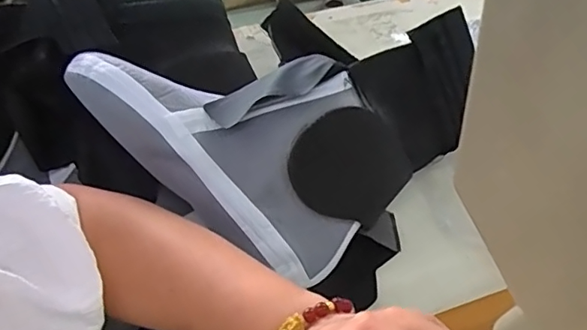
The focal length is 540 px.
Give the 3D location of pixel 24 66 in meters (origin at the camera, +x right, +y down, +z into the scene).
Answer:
(-0.230, -0.084, 0.465)

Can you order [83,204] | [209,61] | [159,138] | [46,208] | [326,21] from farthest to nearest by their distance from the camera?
1. [326,21]
2. [209,61]
3. [159,138]
4. [83,204]
5. [46,208]

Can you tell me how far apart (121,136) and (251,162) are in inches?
4.30

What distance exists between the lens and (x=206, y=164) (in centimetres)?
43.7

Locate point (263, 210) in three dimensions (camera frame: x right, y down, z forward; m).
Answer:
(-0.024, 0.037, 0.441)

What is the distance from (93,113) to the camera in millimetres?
454

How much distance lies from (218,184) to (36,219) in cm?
14.6

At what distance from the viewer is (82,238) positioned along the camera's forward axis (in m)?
0.336

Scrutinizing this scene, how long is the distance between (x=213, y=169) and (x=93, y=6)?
20.4 cm

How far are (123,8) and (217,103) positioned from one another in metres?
0.154

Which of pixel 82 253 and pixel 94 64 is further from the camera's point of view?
pixel 94 64

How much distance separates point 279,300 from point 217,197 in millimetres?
149

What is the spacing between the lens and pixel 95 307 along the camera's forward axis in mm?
334

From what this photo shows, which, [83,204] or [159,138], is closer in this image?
[83,204]

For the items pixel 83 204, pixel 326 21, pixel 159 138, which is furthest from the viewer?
pixel 326 21

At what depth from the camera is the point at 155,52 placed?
0.515 meters

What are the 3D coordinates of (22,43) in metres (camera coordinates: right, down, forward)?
(-0.237, -0.106, 0.474)

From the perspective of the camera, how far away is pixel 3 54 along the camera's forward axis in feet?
1.611

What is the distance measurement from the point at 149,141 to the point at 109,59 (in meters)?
0.078

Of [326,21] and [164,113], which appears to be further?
[326,21]

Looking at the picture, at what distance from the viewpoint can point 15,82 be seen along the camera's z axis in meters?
0.469

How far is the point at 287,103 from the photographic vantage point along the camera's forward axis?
1.500 feet

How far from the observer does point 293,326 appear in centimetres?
28.6
